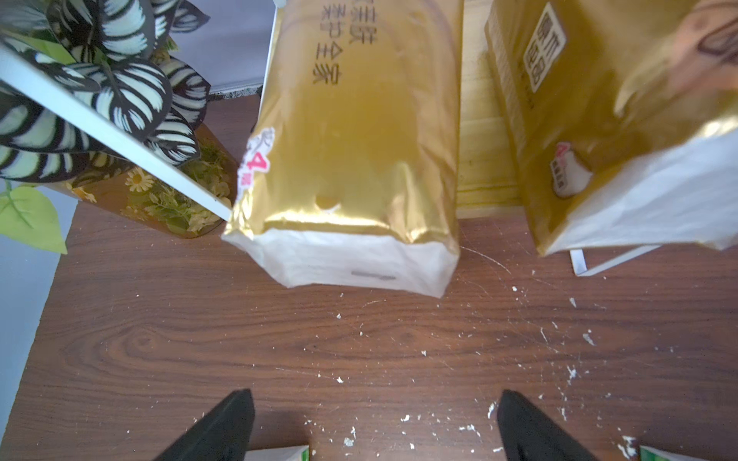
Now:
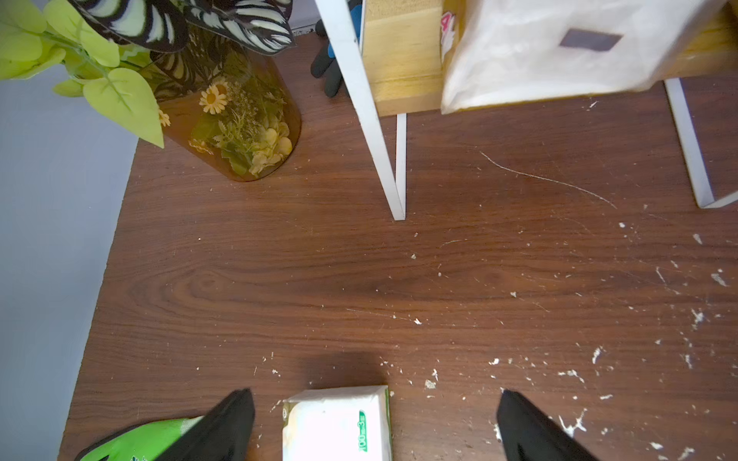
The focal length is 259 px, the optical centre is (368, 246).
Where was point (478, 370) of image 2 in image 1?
[391, 426]
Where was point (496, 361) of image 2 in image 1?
[407, 417]
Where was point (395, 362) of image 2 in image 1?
[318, 421]
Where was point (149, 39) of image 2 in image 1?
[43, 175]
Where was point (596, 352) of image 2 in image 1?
[491, 407]
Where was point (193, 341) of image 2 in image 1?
[125, 403]
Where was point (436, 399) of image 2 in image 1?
[353, 457]
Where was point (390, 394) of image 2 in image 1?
[311, 453]
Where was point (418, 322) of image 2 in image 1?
[340, 380]
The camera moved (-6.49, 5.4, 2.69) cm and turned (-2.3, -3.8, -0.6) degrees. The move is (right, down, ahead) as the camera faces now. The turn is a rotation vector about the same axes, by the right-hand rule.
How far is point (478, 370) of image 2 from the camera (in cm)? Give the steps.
Match in image 1: (391, 426)
Lens distortion: small, but non-square pixels can throw off triangulation
Estimated depth ≈ 24.6 cm
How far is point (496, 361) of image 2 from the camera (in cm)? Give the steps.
Match in image 1: (407, 417)
Lens distortion: small, but non-square pixels can throw off triangulation
Estimated depth ≈ 24.5 cm
